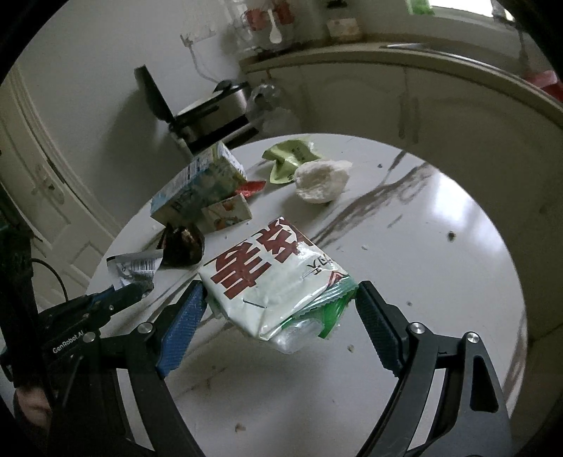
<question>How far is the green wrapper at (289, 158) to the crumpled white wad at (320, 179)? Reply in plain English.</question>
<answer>As the crow flies, the green wrapper at (289, 158) to the crumpled white wad at (320, 179) is 8.3 cm.</answer>
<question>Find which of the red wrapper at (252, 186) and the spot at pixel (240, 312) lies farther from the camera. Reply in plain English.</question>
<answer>Depth comparison of the red wrapper at (252, 186) and the spot at pixel (240, 312): the farther is the red wrapper at (252, 186).</answer>
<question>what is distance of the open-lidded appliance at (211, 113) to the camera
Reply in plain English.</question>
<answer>Relative to the camera, the open-lidded appliance at (211, 113) sits at a depth of 71.5 cm.</answer>
